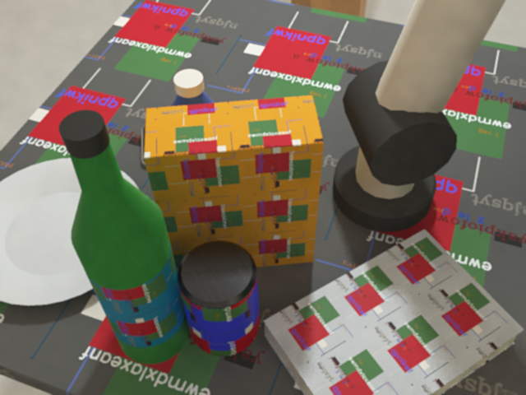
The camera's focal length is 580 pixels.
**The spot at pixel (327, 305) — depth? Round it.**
about 60cm

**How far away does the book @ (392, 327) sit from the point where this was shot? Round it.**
about 58cm

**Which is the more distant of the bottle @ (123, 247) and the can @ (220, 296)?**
the can

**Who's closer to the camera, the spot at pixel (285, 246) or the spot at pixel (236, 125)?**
the spot at pixel (236, 125)

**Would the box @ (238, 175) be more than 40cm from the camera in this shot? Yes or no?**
yes

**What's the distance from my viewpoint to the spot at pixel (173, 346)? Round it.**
about 59cm

